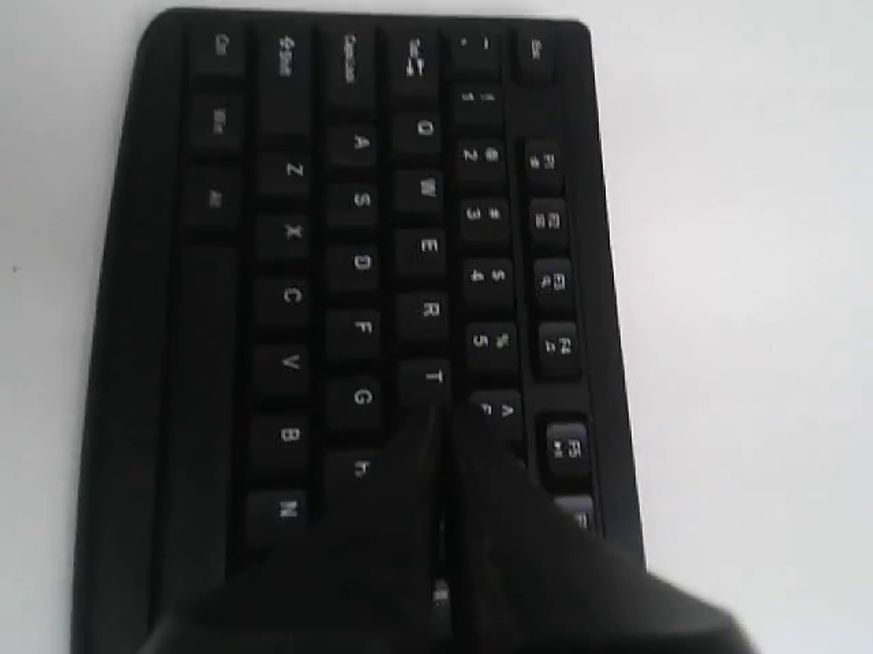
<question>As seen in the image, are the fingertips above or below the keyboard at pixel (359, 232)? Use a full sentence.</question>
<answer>The fingertips appear below the keyboard at pixel (359, 232) in the image.</answer>
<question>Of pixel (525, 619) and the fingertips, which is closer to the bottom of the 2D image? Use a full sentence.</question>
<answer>Pixel (525, 619) is nearer the bottom of the 2D image than the fingertips.</answer>
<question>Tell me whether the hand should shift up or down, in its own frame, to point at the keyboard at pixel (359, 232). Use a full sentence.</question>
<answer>In gripper coordinates, the vertical direction toward the keyboard at pixel (359, 232) is up.</answer>
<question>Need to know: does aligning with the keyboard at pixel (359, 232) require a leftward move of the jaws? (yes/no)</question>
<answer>Yes</answer>
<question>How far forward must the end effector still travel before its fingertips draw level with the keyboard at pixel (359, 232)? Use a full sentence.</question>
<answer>Along the tool axis, the keyboard at pixel (359, 232) sits beyond the tool tip by 8.6 cm.</answer>
